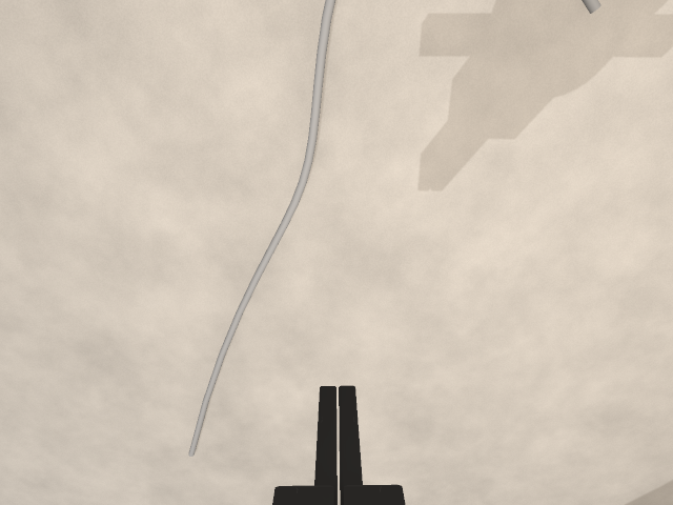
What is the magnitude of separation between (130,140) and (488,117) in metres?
0.208

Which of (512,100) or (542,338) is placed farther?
(542,338)

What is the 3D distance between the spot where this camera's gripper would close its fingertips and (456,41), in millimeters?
188

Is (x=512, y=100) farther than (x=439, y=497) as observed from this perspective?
No

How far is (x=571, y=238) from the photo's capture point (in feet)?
0.722

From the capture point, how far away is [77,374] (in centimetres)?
27.2

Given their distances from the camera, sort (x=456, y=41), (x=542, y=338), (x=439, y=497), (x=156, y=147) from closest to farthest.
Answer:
(x=456, y=41) → (x=156, y=147) → (x=542, y=338) → (x=439, y=497)

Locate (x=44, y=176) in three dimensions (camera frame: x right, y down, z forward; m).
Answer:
(-0.180, -0.047, 0.209)

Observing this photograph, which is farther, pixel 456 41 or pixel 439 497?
pixel 439 497

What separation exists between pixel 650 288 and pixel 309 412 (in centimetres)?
26.9

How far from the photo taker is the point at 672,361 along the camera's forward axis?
259 mm

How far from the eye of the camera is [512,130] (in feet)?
0.639

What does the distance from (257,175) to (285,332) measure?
4.62 inches

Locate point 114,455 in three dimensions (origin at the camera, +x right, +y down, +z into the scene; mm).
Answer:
(-204, 185, 310)

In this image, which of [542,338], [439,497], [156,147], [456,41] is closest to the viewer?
[456,41]

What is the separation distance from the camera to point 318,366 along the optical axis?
266 mm

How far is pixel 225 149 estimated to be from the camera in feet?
0.660

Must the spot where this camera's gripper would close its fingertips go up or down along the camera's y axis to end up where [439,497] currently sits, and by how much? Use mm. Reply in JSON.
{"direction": "down", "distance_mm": 174}

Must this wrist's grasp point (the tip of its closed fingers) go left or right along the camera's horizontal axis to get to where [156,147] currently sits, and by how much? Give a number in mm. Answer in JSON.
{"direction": "left", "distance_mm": 108}

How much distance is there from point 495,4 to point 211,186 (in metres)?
0.183

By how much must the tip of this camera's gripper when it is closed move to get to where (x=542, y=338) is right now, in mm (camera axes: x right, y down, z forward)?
(152, 0, 110)

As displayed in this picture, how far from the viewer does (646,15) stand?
6.76 inches

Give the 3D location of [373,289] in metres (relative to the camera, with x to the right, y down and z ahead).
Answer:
(0.026, 0.026, 0.238)

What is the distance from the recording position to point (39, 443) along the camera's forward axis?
0.306 meters

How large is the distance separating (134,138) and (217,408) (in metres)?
0.217

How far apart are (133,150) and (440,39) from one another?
184 mm

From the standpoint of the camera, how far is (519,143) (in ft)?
0.647
